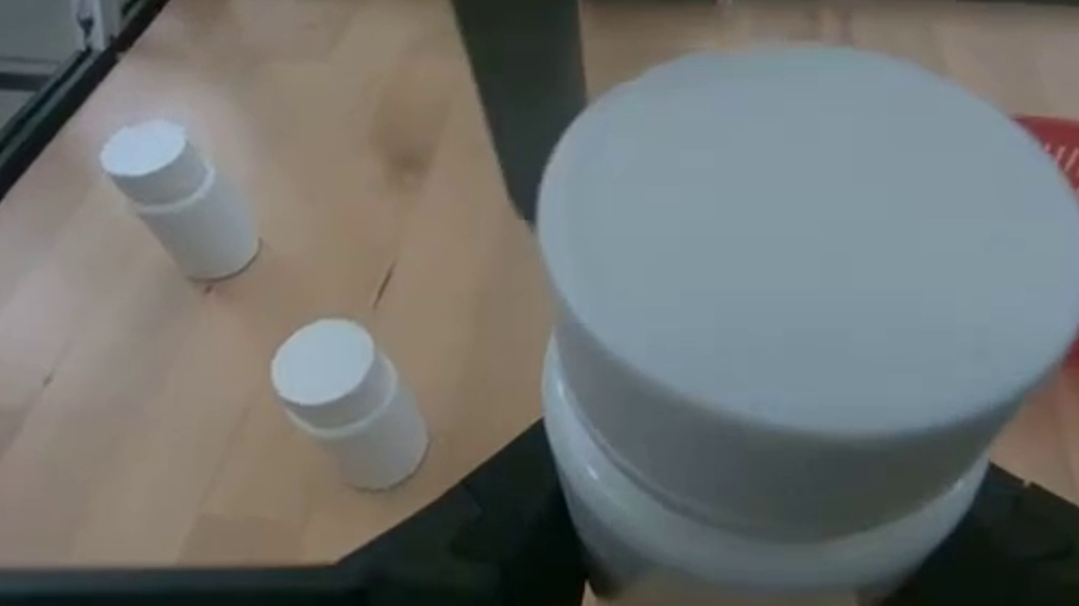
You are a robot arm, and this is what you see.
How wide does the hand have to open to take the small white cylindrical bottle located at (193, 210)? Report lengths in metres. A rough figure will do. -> My estimate is 0.04 m.
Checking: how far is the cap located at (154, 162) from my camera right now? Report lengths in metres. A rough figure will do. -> About 0.31 m.
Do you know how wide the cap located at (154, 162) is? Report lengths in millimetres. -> It measures about 36 mm.
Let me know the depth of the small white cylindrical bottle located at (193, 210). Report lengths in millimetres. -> I'd estimate 326 mm.
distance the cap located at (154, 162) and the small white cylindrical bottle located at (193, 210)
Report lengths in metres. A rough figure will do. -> Just about 0.03 m.
